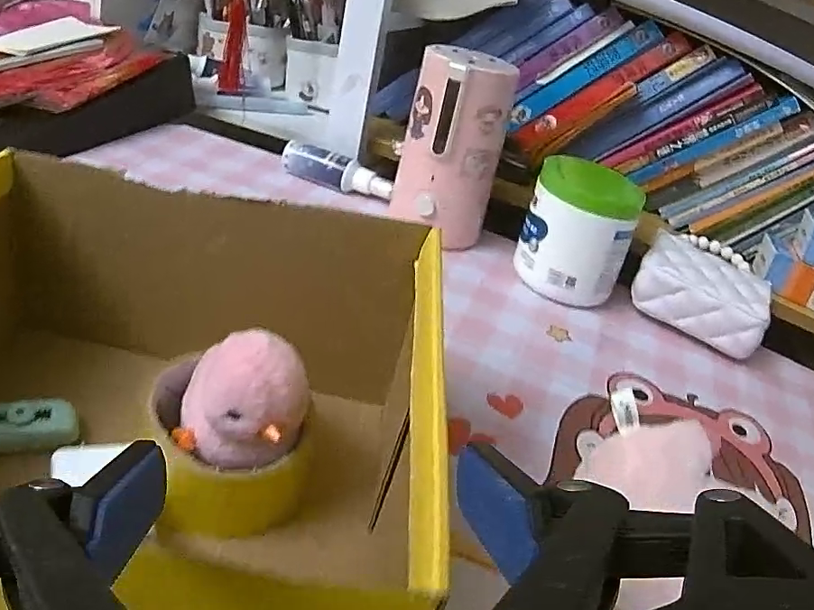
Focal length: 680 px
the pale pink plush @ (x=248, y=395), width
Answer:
About 5.3 centimeters
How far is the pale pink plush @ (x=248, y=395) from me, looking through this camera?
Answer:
About 28.1 centimeters
